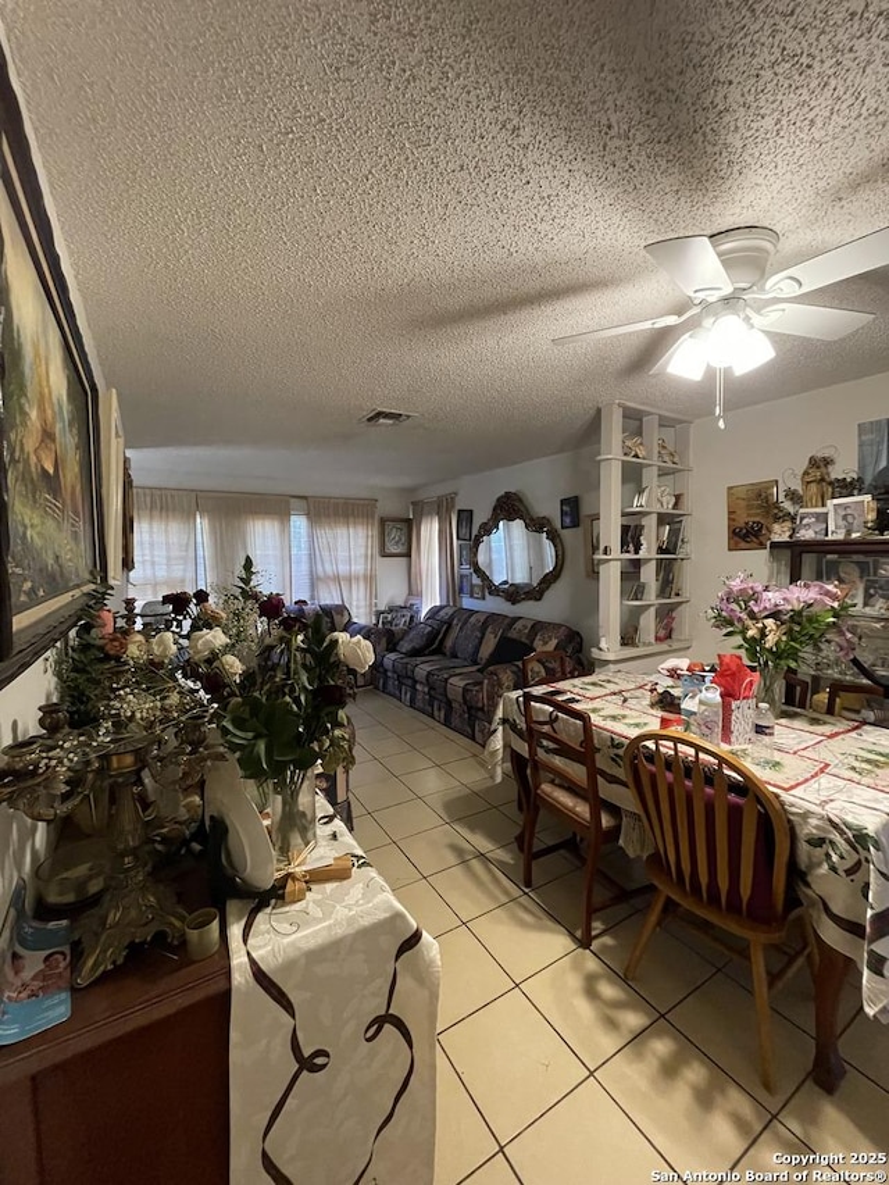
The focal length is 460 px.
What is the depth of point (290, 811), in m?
0.978
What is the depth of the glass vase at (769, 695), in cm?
186.7
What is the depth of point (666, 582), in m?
3.312
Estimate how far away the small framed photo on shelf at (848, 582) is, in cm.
251.6
